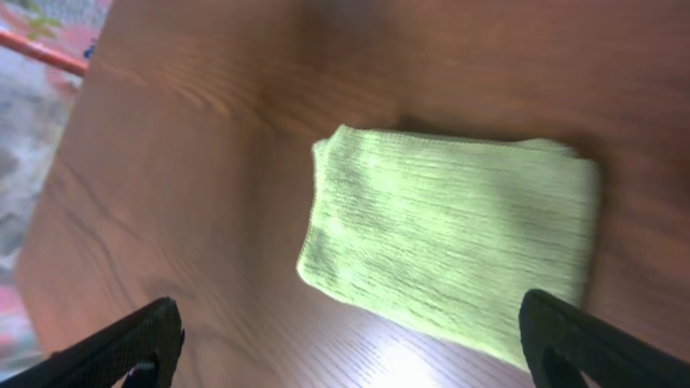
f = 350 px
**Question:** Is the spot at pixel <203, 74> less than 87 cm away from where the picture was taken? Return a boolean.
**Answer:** true

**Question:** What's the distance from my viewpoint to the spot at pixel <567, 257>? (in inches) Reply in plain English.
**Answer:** From where the picture was taken, the spot at pixel <567, 257> is about 6.2 in away.

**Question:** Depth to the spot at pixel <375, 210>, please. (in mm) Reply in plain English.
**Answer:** From the lens, the spot at pixel <375, 210> is about 201 mm away.

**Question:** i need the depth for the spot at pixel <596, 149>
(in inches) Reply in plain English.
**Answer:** The spot at pixel <596, 149> lies at roughly 7.1 in from the camera.

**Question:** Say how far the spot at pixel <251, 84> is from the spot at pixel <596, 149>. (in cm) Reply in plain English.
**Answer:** The estimated distance from the spot at pixel <596, 149> to the spot at pixel <251, 84> is 30.4 cm.

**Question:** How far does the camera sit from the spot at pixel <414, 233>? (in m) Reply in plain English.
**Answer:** The spot at pixel <414, 233> appears at a camera distance of 0.188 m.

